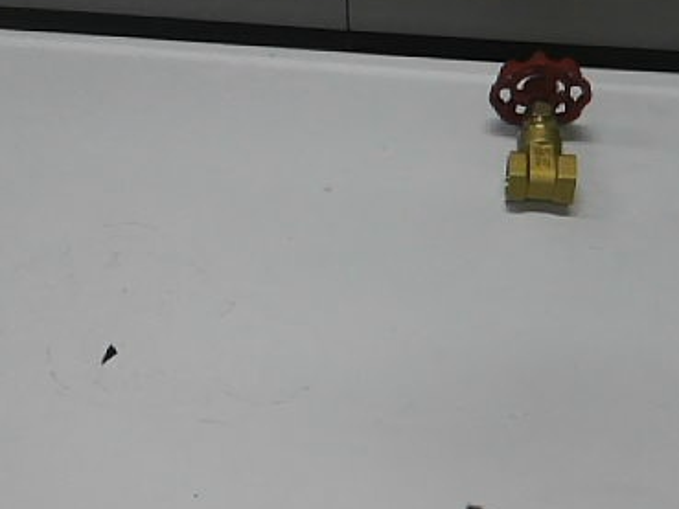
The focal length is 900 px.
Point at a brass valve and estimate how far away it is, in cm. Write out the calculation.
Location: (540, 92)
Edges: (532, 199), (542, 54)
Span in pixels = sqrt((542 - 532)^2 + (199 - 54)^2) = 145 px
True span: about 7.5 cm
Depth = focal length * true span / span in pixels = 900 * 7.5 / 145 = 46.6 cm
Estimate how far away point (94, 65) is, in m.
0.514
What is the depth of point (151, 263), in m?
0.425
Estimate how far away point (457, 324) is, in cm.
41.3
